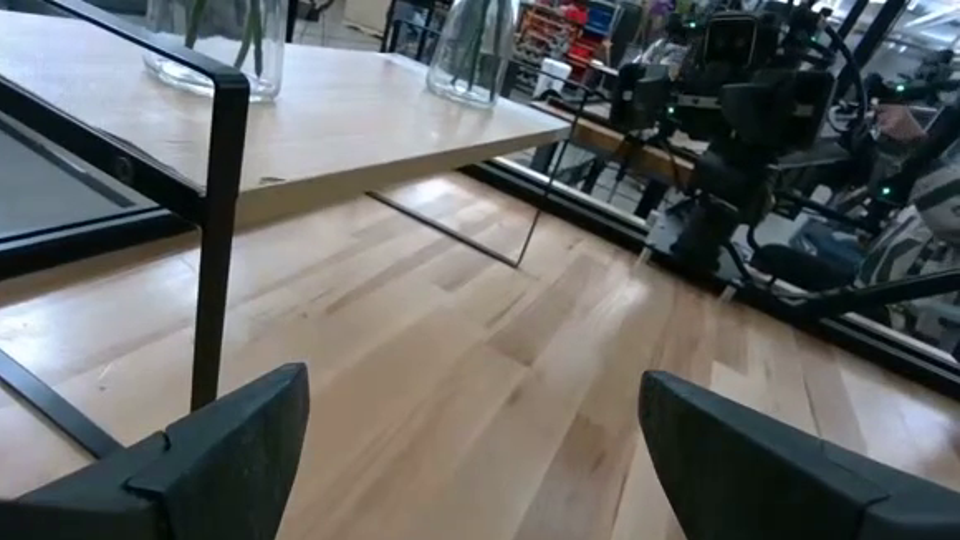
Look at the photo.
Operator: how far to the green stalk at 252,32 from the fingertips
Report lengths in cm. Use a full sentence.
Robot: The straight-line distance between the gripper tips and the green stalk at 252,32 is 20.8 centimetres.
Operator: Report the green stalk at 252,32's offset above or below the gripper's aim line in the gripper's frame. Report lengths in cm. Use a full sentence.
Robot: The TCP, moving up or down in the tool frame to center on the green stalk at 252,32, needs to go 8.7 centimetres up.
